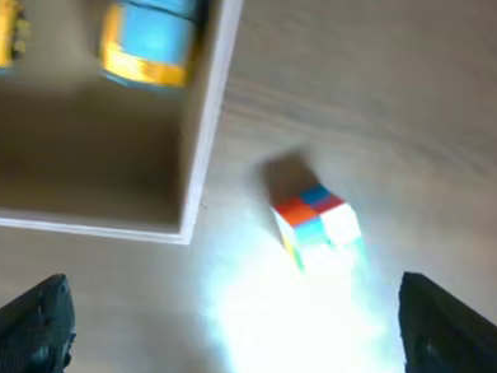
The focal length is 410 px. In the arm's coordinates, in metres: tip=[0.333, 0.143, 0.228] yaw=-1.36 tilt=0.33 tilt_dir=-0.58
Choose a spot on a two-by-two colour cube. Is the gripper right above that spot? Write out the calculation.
Two-by-two colour cube: at (318, 222)
Where the gripper would land: (154, 132)
Error right in the image ~ 0.120 m
Error up in the image ~ -0.067 m
Image right, in the arm's axes = (cos(yaw), sin(yaw)) = (cos(-1.36), sin(-1.36)) = (0.209, -0.978)
Image up, in the arm's axes = (-sin(yaw), cos(yaw)) = (0.978, 0.209)
Move = error right * image right + error up * image up = 0.120 * (0.209, -0.978) + (-0.067) * (0.978, 0.209) = (-0.040, -0.131) m
Target = tip + move = (0.333, 0.143) + (-0.040, -0.131) = (0.293, 0.012) m
Distance to move = sqrt((-0.040)**2 + (-0.131)**2) = 0.137 m
Lined up (within 0.02 m)? 0.137 >= 0.02, so no
